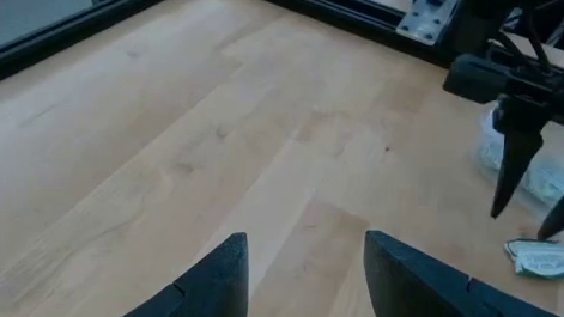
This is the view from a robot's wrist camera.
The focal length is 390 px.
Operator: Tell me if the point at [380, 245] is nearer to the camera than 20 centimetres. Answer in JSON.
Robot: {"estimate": true}
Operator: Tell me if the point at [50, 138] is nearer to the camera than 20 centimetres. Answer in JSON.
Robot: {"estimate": false}
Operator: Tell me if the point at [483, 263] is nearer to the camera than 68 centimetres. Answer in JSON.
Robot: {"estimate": true}
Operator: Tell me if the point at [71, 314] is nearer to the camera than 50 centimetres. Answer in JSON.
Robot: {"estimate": true}
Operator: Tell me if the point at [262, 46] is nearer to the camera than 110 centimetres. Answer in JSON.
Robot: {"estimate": true}
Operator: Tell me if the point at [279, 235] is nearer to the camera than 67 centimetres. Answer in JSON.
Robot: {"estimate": true}
